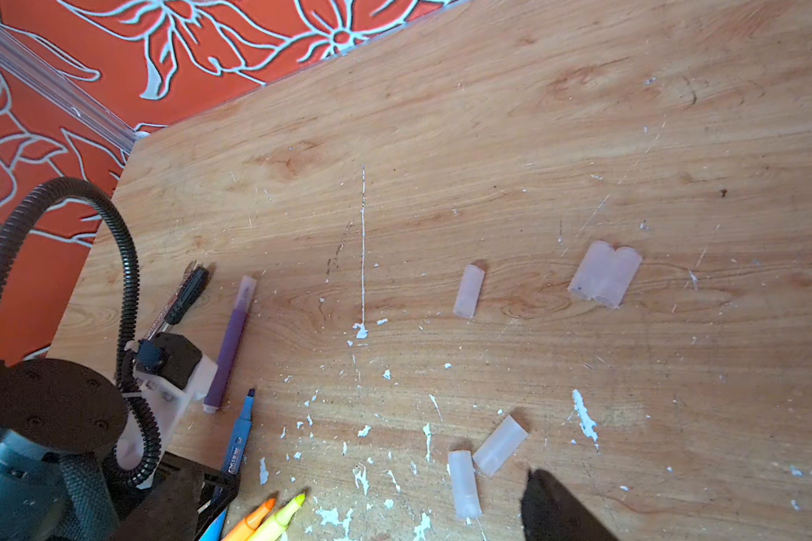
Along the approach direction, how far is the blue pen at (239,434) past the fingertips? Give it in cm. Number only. 19.8
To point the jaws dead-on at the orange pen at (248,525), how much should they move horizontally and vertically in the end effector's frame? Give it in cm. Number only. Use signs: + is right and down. [-8.6, 23.2]
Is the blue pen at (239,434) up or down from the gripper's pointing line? down
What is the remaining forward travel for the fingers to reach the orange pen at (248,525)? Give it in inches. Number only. 5.4
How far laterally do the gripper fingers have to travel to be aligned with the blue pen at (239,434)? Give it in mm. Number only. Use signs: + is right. -105
